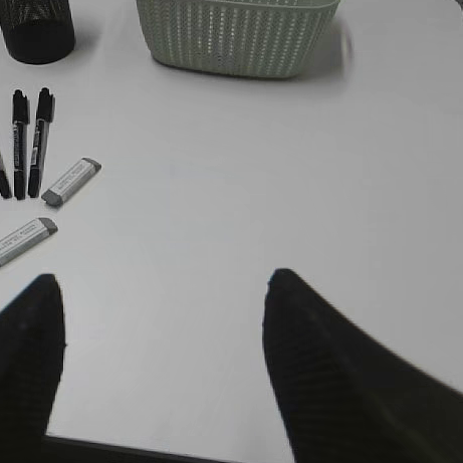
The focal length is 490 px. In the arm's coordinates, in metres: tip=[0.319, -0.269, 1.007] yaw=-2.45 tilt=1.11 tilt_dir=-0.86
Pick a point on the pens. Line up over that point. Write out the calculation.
Pens: pixel (19, 143)
Where the gripper would land: below the image
Gap right in the image ≈ -0.136 m
Gap up in the image ≈ 0.271 m
Image right, in the arm's axes = (cos(yaw), sin(yaw)) = (cos(-2.45), sin(-2.45)) = (-0.770, -0.638)
Image up, in the arm's axes = (-sin(yaw), cos(yaw)) = (0.638, -0.770)
Move = gap right · image right + gap up · image up = -0.136 · (-0.770, -0.638) + 0.271 · (0.638, -0.770) = (0.278, -0.122) m
Target = tip + move = (0.319, -0.269) + (0.278, -0.122) = (0.597, -0.391) m
Length of the move = √(0.278² + (-0.122)²) = 0.304 m
Lined up before moving (within 0.02 m)? 0.304 ≥ 0.02, so no
